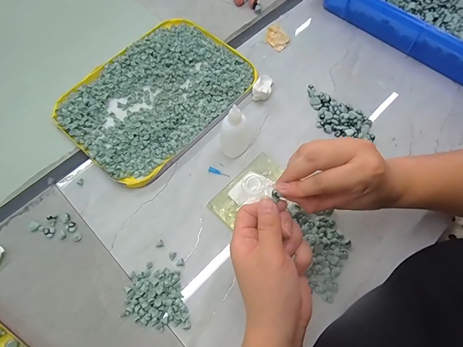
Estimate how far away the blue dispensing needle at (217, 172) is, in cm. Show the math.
Opposite edges: (208, 170), (229, 176)
Physical size ≈ 3.0 cm
Apparent size = √((229 − 208)² + (176 − 170)²) = 22 px
Focal length ≈ 300 px
Distance from the camera = focal length × physical size / apparent size = 300 × 3.0 / 22 = 40.9 cm
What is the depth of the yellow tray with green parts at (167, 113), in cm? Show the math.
Opposite edges: (88, 156), (217, 37)
Physical size ≈ 26.3 cm
Apparent size = √((217 − 88)² + (156 − 37)²) = 176 px
Distance from the camera = focal length × physical size / apparent size = 300 × 26.3 / 176 = 44.8 cm
